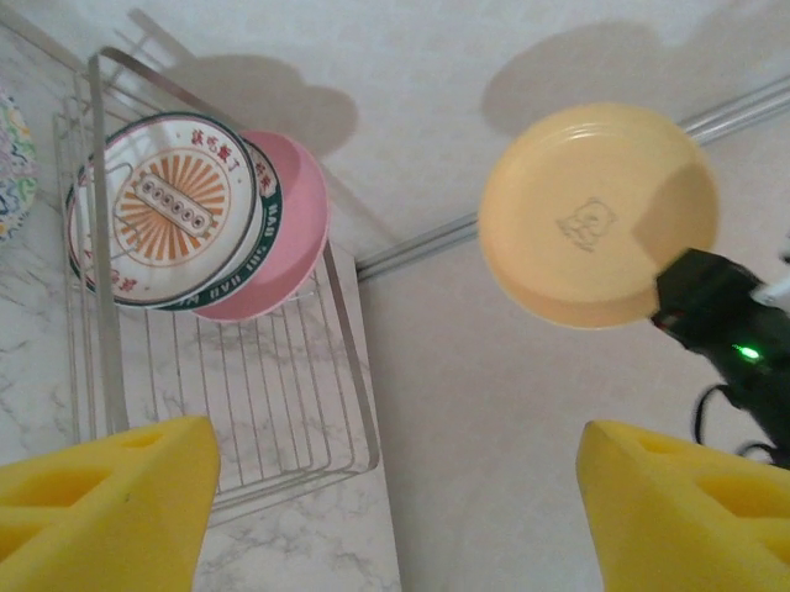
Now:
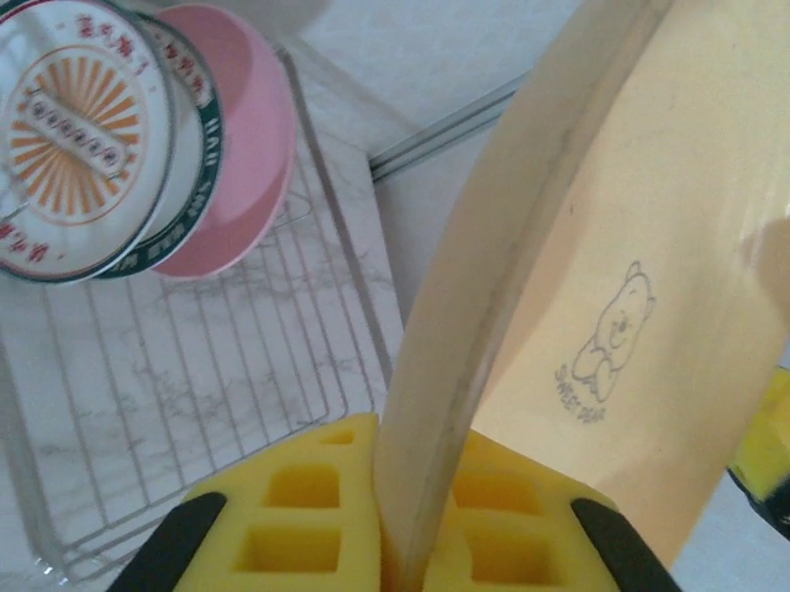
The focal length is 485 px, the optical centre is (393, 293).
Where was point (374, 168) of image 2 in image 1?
[359, 270]
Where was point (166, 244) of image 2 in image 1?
[225, 289]
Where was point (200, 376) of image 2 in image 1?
[214, 413]
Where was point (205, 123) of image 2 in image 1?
[267, 208]
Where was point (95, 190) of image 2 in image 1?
[182, 244]
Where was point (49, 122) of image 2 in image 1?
[154, 195]
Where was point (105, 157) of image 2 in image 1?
[194, 222]
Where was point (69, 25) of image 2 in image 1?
[185, 135]
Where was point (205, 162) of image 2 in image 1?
[264, 233]
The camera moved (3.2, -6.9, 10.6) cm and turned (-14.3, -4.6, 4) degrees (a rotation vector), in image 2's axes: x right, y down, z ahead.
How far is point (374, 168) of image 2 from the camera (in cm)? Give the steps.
In image 1: (359, 270)
Lens distortion: small
With the camera's turn undone = (359, 270) rotated by (14.3, 4.6, -4) degrees = (392, 146)
Disparity in y = 146 - 168 = -22 px
Pixels from centre = 146 - 293 = -147 px
Depth = (focal length × move down - pixels from centre × move ahead) / disparity = (485 × (-6.9) - (-147) × 10.6) / (-22) = (-3346.5 - (-1558.2)) / (-22) = -1788.3 / (-22) = 81.3 cm
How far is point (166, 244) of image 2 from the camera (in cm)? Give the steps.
In image 1: (225, 289)
Lens distortion: small
With the camera's turn undone = (225, 289) rotated by (14.3, 4.6, -4) degrees = (259, 177)
Disparity in x = 259 - 166 = 93 px
Pixels from centre = 259 - 393 = -134 px
Depth = (focal length × move right - pixels from centre × move ahead) / disparity = (485 × 3.2 - (-134) × 10.6) / 93 = (1552 - (-1420.4)) / 93 = 2972.4 / 93 = 32.0 cm
